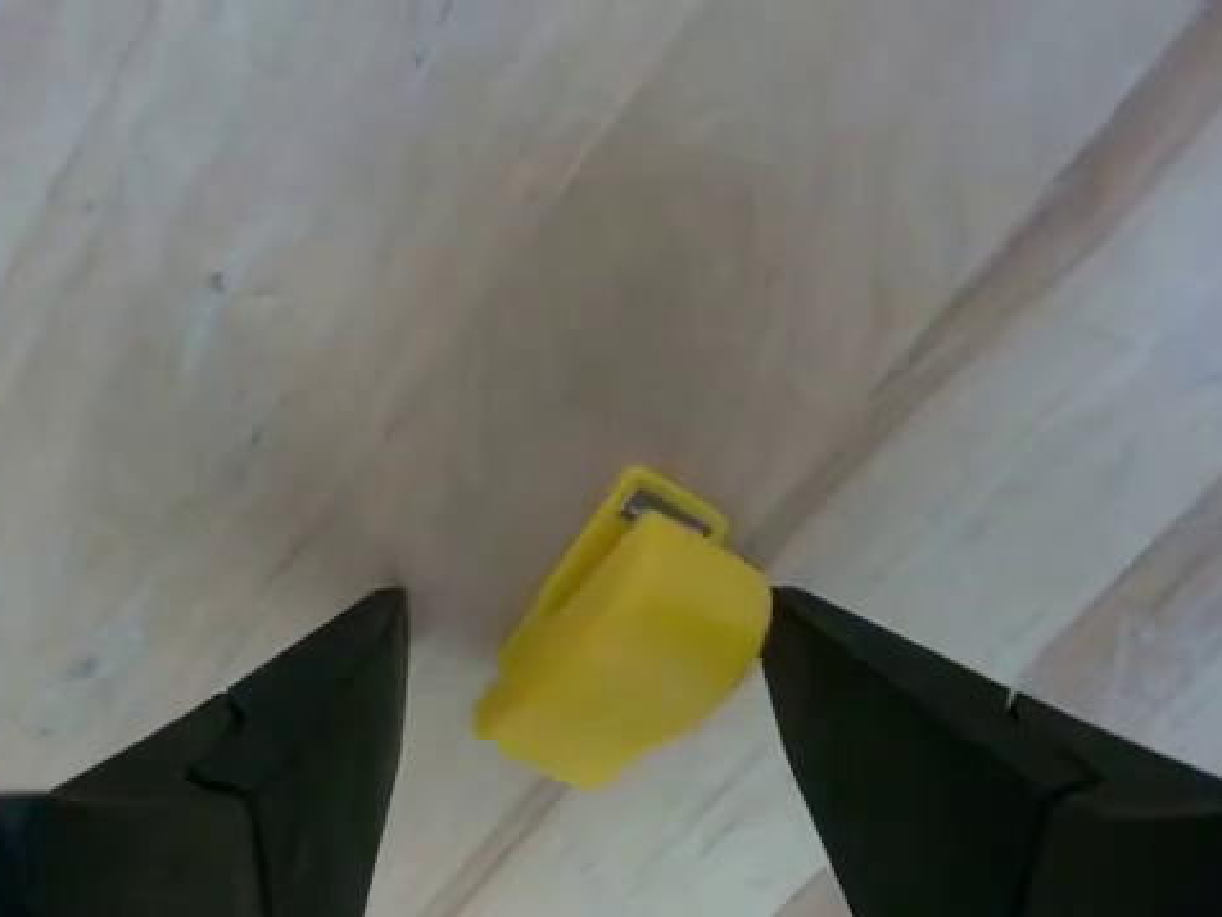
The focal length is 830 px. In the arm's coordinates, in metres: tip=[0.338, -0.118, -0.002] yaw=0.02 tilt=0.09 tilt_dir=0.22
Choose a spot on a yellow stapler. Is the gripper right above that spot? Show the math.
Yellow stapler: at (622, 630)
Where the gripper would land: (581, 616)
Error right in the picture ≈ 0.003 m
Error up in the picture ≈ 0.005 m
Picture right, in the arm's axes = (cos(yaw), sin(yaw)) = (cos(0.02), sin(0.02)) = (1.000, 0.020)
Picture up, in the arm's axes = (-sin(yaw), cos(yaw)) = (-0.020, 1.000)
Move = error right × picture right + error up × picture up = 0.003 × (1.000, 0.020) + 0.005 × (-0.020, 1.000) = (0.003, 0.005) m
New position = tip + move = (0.338, -0.118) + (0.003, 0.005) = (0.341, -0.113) m
Length of the move = √(0.003² + 0.005²) = 0.006 m
Lined up (within 0.02 m)? 0.006 < 0.02, so yes
